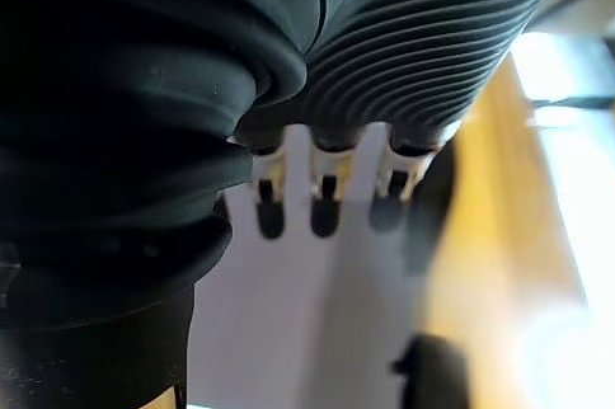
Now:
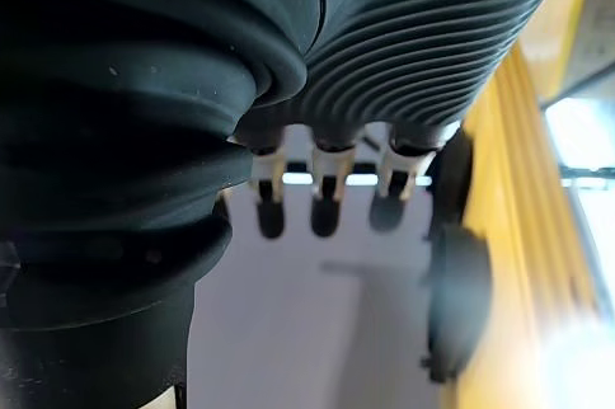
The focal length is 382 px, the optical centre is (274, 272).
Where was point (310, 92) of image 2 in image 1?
on the gripper
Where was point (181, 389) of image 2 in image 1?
on the gripper
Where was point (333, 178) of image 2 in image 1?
on the gripper
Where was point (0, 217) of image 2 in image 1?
on the gripper
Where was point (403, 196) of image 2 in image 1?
on the gripper
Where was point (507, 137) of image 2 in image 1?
hidden
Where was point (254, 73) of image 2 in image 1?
on the gripper
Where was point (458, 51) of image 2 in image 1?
on the gripper
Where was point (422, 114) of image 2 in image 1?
on the gripper
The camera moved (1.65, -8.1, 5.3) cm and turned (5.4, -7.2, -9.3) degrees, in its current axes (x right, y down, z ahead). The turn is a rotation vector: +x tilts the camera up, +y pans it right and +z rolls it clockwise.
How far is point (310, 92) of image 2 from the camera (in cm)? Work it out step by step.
In image 1: it moves with the camera, so can't triangulate
Depth by eye: about 9.0 cm
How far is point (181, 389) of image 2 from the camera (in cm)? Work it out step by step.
In image 1: it moves with the camera, so can't triangulate
Depth by eye: about 9.7 cm
